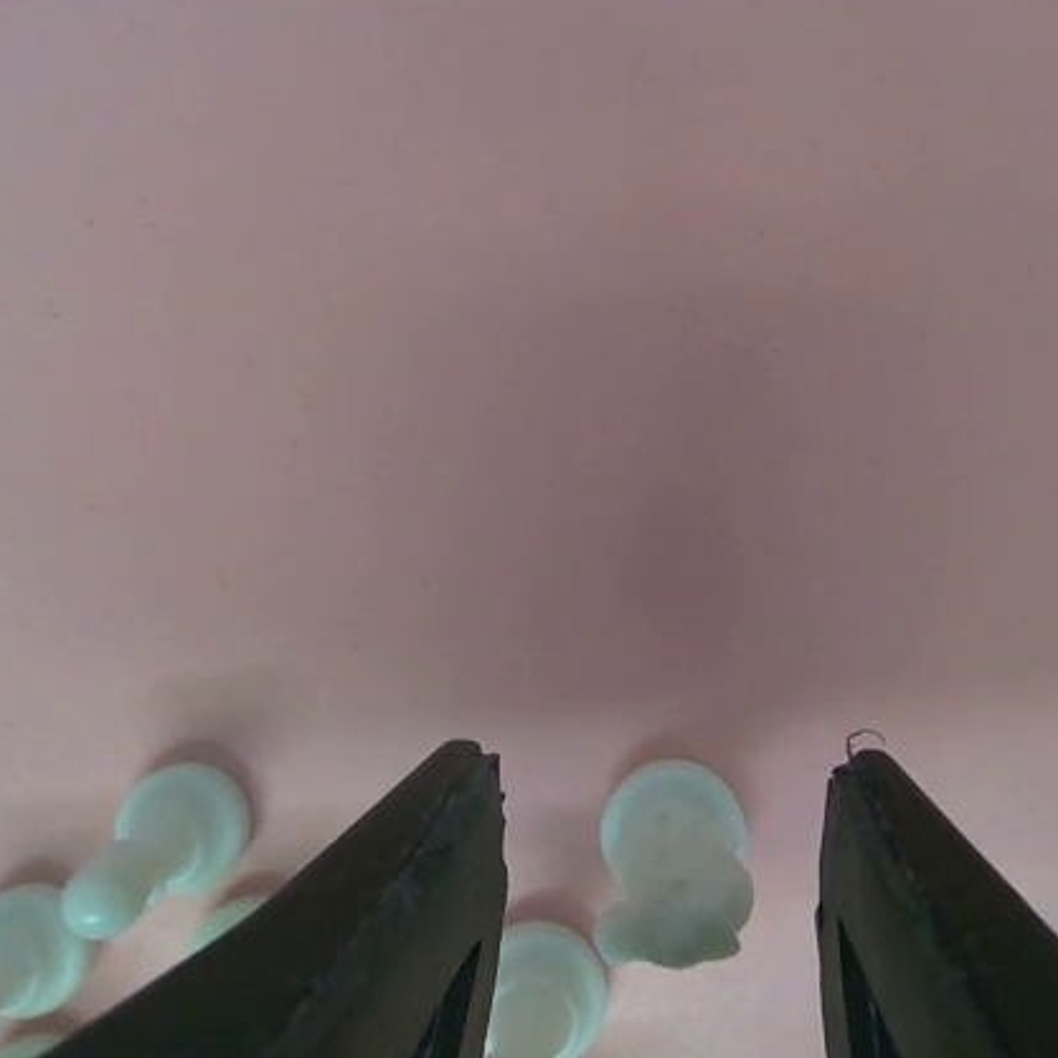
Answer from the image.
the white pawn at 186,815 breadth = 1.3 centimeters
